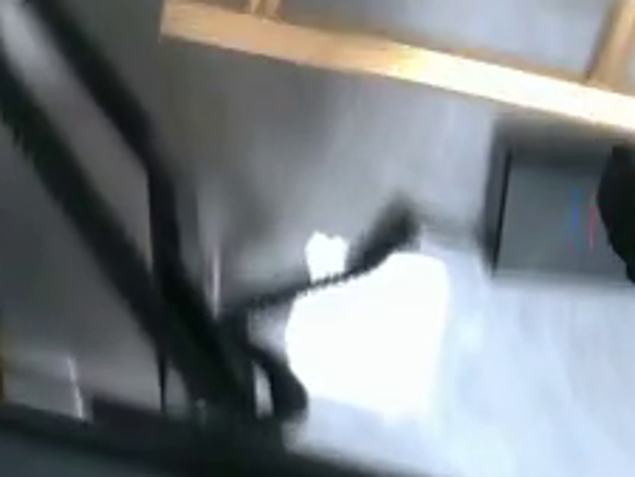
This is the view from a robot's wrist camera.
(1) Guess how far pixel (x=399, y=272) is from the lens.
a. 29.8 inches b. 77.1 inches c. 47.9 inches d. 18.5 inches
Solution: a. 29.8 inches
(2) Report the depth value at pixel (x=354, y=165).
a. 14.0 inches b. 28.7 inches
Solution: b. 28.7 inches
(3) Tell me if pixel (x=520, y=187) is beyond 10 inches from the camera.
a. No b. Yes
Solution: b. Yes
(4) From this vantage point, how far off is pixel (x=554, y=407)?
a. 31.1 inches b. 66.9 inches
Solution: a. 31.1 inches
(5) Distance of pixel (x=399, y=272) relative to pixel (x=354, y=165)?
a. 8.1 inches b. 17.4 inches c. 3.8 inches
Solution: c. 3.8 inches
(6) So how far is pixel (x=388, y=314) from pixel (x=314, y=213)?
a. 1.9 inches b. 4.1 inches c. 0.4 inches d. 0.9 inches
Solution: b. 4.1 inches
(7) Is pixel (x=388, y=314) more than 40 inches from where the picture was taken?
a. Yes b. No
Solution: b. No
